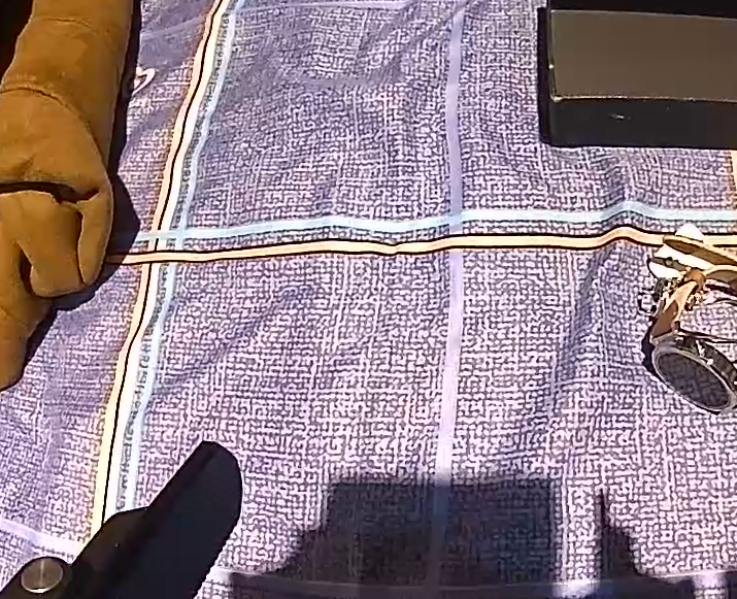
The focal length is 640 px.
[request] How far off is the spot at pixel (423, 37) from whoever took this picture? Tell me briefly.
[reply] The camera is 333 mm from the spot at pixel (423, 37).
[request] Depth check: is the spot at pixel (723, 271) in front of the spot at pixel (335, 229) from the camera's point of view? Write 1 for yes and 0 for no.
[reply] 1
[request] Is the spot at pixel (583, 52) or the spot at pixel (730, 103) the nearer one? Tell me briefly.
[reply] The spot at pixel (730, 103) is in front.
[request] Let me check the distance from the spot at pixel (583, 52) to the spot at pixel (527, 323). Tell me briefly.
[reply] My estimate is 159 mm.
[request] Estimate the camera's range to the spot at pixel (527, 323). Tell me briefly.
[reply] I'd estimate 269 mm.
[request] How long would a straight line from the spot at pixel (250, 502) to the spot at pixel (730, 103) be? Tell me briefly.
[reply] Around 280 mm.
